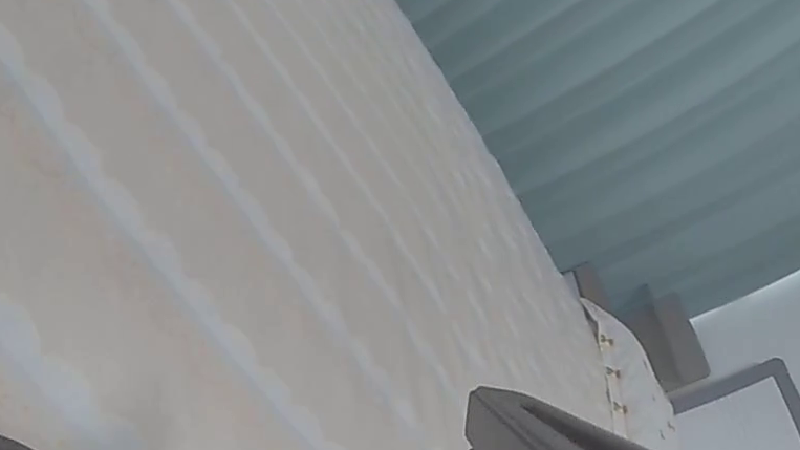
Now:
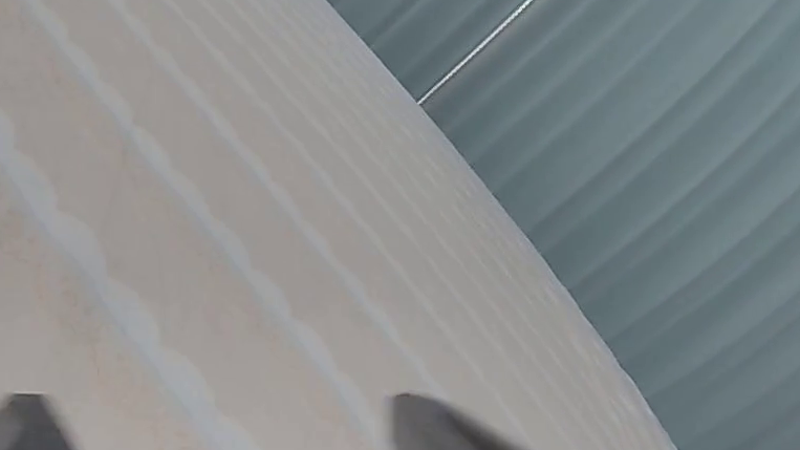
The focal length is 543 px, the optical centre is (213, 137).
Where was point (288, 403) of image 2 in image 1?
[56, 25]
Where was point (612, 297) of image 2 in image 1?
[498, 92]
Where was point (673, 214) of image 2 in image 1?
[564, 21]
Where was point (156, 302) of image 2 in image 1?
out of view
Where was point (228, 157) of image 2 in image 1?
out of view
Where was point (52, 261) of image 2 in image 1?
out of view
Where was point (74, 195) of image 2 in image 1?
out of view
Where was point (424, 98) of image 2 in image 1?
out of view
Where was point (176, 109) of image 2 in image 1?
out of view
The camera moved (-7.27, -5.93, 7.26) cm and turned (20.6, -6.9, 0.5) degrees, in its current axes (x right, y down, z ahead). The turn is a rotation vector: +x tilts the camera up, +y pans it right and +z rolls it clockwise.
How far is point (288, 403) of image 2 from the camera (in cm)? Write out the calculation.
In image 1: (56, 25)
Lens distortion: too large to triangulate
Depth ~ 19.1 cm
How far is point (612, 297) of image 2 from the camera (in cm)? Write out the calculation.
In image 1: (498, 92)
Lens distortion: too large to triangulate
Depth ~ 111.3 cm
